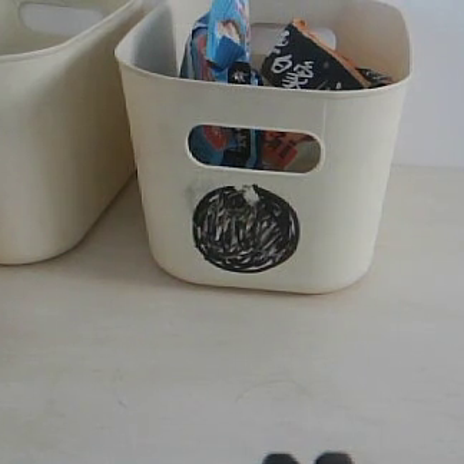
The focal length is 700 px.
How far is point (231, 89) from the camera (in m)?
0.380
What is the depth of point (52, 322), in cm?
43.7
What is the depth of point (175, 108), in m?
0.393
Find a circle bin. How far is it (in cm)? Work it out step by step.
Position in the image: (328, 206)
Endpoints: (135, 146), (394, 146)
Apparent size = 394 - 135 = 259 px
True size: about 15.7 cm
Distance = focal length * true size / apparent size = 700 * 15.7 / 259 = 42.4 cm
